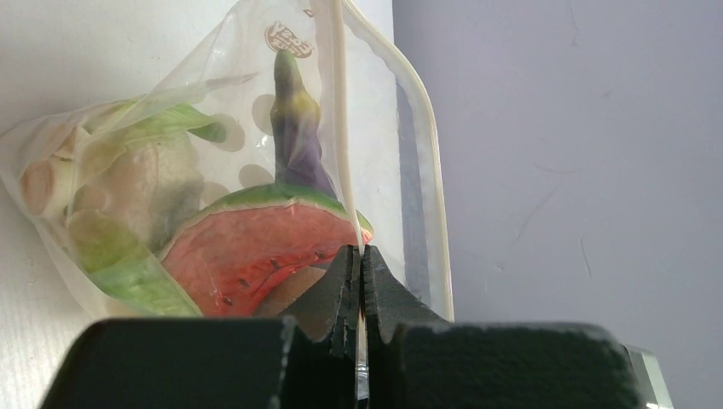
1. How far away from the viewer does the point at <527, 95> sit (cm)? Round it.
59
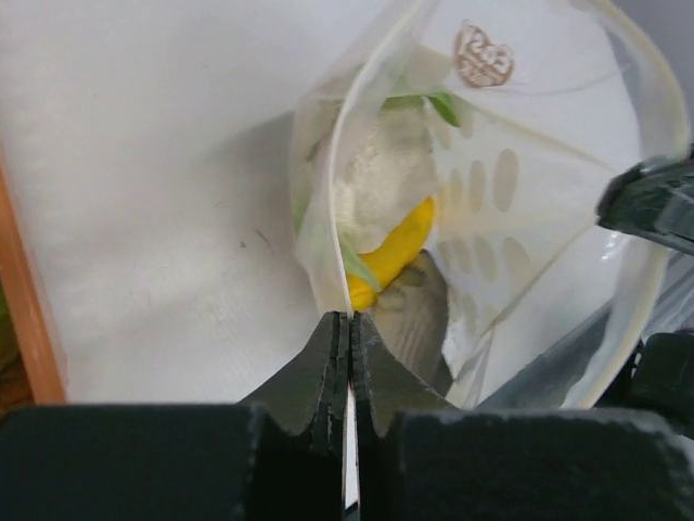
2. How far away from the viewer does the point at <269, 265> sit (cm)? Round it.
37
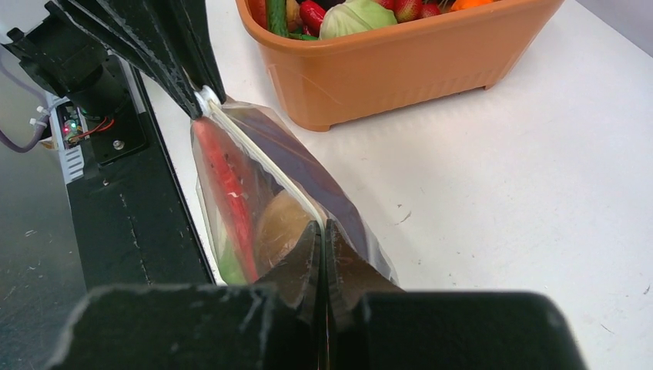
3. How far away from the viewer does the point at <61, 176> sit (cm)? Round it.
45
